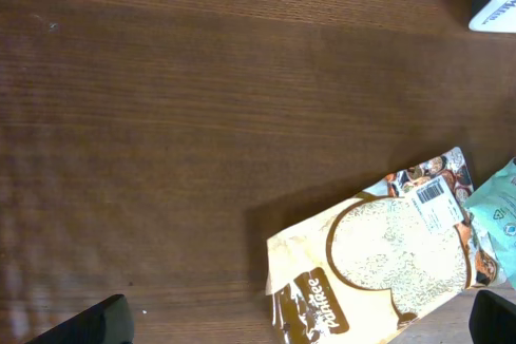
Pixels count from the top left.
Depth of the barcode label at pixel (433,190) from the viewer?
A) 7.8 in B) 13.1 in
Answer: B
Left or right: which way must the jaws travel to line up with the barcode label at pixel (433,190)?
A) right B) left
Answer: A
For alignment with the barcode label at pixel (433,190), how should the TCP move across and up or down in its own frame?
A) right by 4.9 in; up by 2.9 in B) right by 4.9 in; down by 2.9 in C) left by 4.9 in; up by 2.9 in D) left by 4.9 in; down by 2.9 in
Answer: B
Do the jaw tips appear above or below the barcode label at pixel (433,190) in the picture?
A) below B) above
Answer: A
